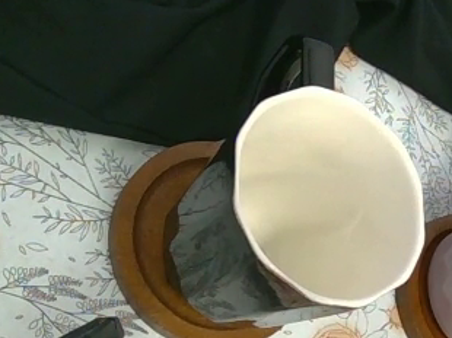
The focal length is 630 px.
<question>Suppose the cream-lined dark mug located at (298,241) gets nudged to the right in the picture; would it end up more centred?
A) no
B) yes</question>
<answer>A) no</answer>
<question>If the wrist turned the camera toward the cream-lined dark mug, would it be turning left or right?
A) left
B) right</question>
<answer>B) right</answer>
<question>Of the left or right border of the picture, which does the black cloth located at (83,13) sit away from?
A) left
B) right</question>
<answer>B) right</answer>
